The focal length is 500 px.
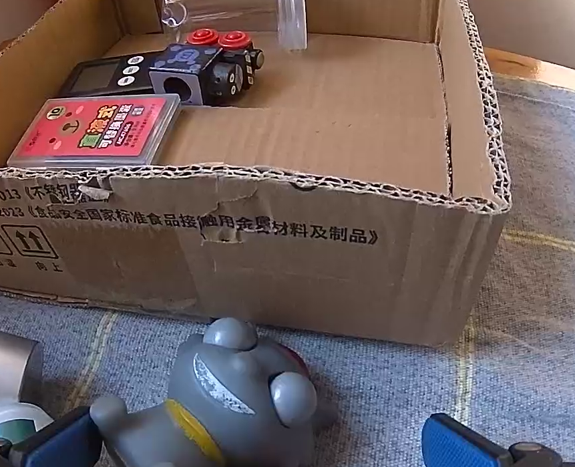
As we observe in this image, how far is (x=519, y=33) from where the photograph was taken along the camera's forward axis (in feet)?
3.02

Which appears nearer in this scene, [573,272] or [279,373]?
[279,373]

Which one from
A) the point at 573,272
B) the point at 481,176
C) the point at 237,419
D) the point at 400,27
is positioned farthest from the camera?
the point at 400,27

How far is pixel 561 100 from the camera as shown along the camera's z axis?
0.31 metres

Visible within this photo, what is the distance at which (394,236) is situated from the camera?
0.451 feet

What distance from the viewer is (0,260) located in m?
0.19

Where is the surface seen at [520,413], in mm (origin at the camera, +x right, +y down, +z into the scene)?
(90, 65, 164)

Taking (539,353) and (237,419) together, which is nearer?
(237,419)

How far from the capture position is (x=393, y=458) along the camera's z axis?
157mm

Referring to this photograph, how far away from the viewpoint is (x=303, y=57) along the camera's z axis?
1.036 ft

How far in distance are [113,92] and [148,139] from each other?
69mm

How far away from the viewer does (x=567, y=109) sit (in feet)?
0.98

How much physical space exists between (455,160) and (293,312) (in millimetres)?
106

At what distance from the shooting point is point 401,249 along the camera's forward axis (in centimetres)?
14.1

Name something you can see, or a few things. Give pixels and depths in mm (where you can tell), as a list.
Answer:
- box (213, 255): 159 mm
- clear lidded tube (238, 7)
- pink card case (96, 133): 243 mm

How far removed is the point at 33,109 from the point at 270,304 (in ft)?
0.69

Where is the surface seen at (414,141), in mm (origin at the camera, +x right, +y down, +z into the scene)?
(62, -46, 237)

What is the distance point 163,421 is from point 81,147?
166mm
